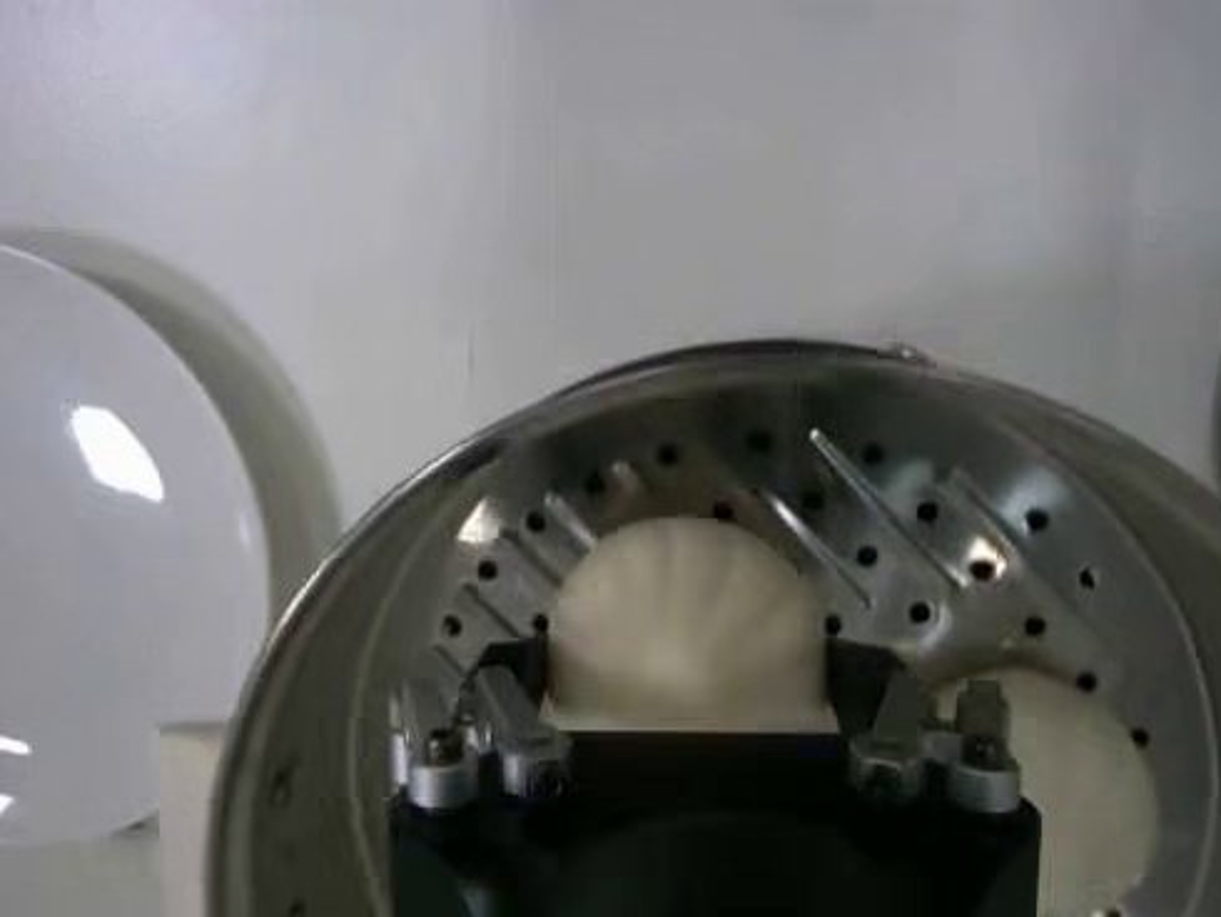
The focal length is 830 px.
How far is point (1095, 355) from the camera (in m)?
0.39
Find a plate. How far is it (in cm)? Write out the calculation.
Pixel: (26, 404)
Edges: (54, 267), (54, 840)
Size in the image = 840 - 267 = 573 px
True size ≈ 30.7 cm
Distance from the camera = focal length × true size / size in the image = 830 × 30.7 / 573 = 44.5 cm
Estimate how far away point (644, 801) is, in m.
0.14
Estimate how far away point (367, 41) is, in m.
0.38
